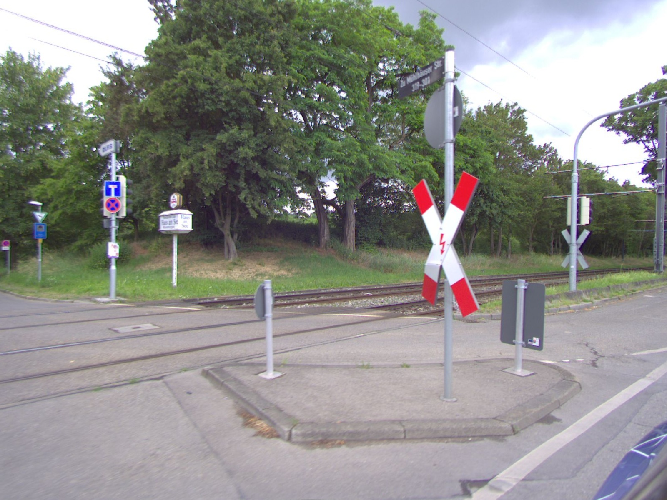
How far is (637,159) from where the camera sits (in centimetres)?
2877

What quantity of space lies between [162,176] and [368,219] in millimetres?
13110

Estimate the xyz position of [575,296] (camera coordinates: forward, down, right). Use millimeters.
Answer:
(12769, 1345, 7211)

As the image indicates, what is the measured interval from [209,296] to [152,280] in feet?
14.3

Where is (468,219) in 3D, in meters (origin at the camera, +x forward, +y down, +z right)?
(37.10, -2.62, 11.86)

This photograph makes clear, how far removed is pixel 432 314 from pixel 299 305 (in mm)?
3568

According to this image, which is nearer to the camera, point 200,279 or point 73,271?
point 200,279

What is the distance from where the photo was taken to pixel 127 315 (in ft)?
29.5

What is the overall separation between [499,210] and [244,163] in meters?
21.7

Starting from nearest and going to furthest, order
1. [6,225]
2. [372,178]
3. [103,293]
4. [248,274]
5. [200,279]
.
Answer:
[103,293] → [200,279] → [248,274] → [372,178] → [6,225]

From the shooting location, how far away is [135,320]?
8.24 meters

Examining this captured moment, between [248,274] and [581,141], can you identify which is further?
[248,274]

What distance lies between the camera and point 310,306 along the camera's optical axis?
11.1 m

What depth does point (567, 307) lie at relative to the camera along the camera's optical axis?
38.1 feet

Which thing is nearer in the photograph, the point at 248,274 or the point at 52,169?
the point at 248,274

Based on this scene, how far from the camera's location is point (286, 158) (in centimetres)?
1817

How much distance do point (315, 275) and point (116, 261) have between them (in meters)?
12.0

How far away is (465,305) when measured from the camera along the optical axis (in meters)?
12.7

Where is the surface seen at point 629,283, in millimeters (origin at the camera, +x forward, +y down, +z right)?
(17408, 1324, 11941)

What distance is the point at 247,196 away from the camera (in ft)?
60.2

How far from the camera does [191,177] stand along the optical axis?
56.6 feet

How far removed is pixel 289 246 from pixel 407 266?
7.31m

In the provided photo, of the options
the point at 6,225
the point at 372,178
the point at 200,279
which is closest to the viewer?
the point at 200,279
